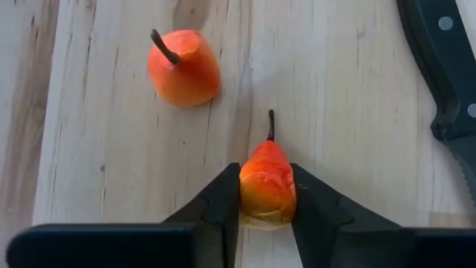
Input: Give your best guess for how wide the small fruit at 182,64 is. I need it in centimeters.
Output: about 2.8 centimeters
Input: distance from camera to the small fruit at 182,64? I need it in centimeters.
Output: about 8.5 centimeters
